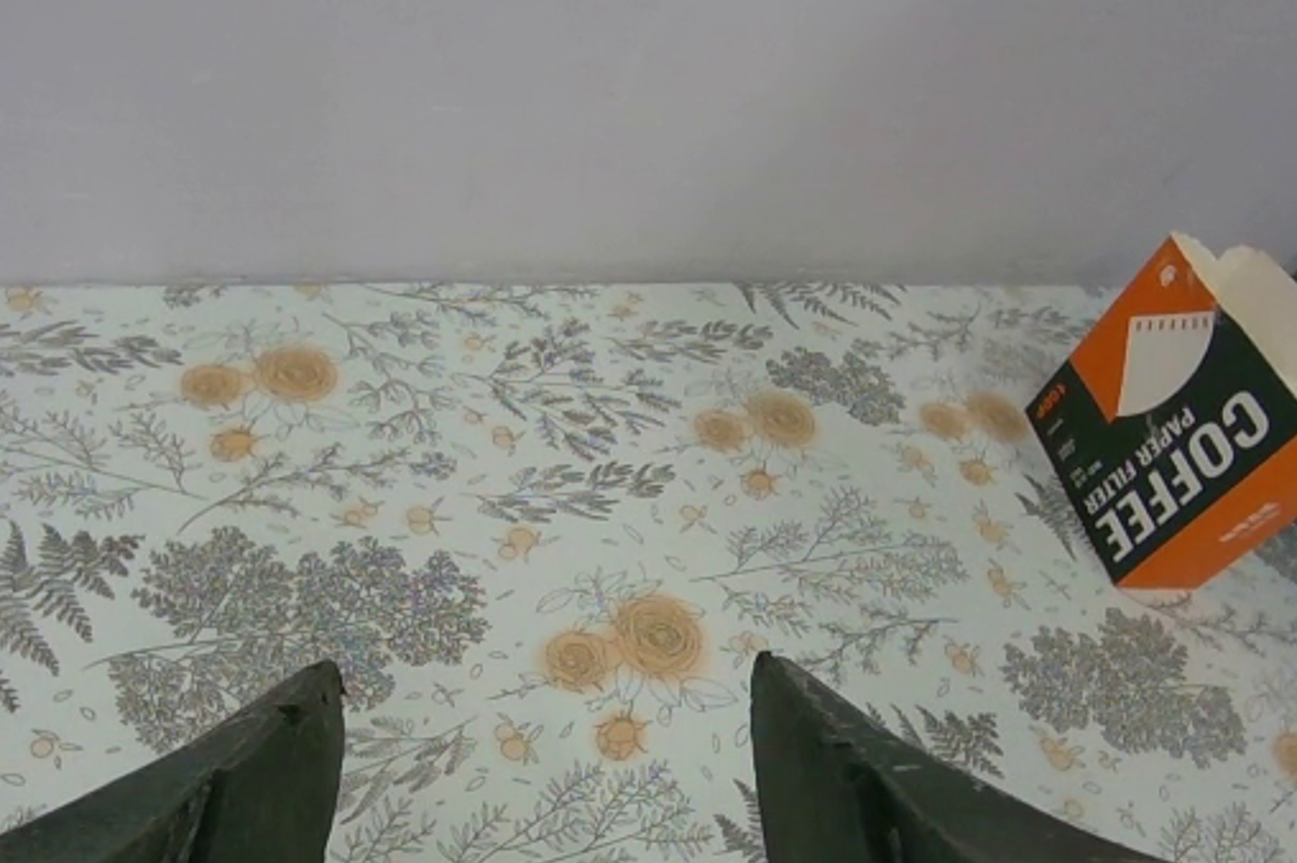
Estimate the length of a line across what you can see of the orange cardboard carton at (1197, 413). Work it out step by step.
True span ~ 14.3 cm
Edges: (1117, 300), (1278, 527)
Span in pixels = sqrt((1278 - 1117)**2 + (527 - 300)**2) = 278 px
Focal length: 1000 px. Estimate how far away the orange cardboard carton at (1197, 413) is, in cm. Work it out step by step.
Depth = focal length * true span / span in pixels = 1000 * 14.3 / 278 = 51.4 cm
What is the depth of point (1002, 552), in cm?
53.3
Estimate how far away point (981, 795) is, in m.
0.095
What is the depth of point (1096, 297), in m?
0.709
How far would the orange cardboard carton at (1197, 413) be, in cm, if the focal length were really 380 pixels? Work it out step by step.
Depth = focal length * true span / span in pixels = 380 * 14.3 / 278 = 19.5 cm
